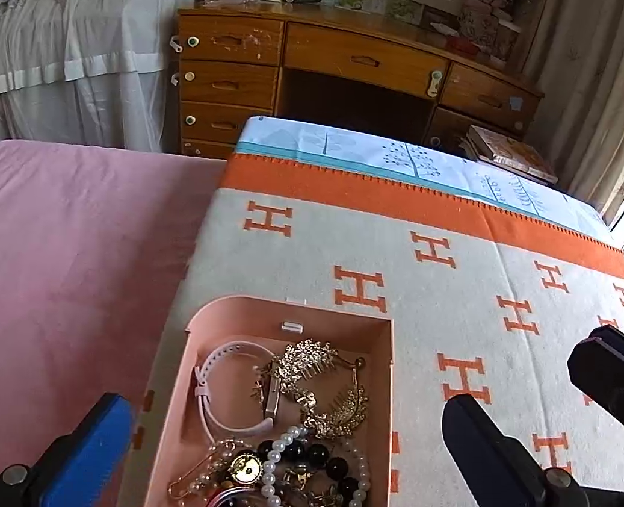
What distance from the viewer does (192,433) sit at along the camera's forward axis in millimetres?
209

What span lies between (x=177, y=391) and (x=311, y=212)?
241mm

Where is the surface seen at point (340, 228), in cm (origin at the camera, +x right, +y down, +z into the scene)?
(2.9, -2.6, 37.7)

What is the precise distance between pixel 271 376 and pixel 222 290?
0.100m

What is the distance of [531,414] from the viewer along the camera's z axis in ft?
0.849

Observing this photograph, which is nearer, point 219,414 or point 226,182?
point 219,414

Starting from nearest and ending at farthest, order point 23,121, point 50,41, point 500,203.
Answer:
point 500,203 < point 50,41 < point 23,121

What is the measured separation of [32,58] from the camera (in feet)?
2.902

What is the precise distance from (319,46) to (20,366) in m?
1.076

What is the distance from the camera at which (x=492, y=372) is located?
28.4 cm

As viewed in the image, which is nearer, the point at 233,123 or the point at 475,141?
the point at 475,141

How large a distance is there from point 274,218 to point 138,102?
100.5 cm

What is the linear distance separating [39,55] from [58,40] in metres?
0.102

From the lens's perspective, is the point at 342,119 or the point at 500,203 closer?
the point at 500,203

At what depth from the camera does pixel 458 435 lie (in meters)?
0.095

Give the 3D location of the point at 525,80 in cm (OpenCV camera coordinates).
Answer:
(74.1, -61.2, 102.5)

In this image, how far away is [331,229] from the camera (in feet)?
1.224

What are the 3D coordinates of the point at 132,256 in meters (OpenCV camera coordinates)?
(-0.246, 0.000, 0.469)

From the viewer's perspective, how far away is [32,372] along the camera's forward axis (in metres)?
0.324

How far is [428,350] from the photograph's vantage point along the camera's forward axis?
0.290 meters

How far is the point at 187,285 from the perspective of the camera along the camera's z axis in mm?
297

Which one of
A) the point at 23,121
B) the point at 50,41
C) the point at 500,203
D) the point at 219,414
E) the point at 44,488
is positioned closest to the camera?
the point at 44,488

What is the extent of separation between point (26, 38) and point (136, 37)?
448 millimetres
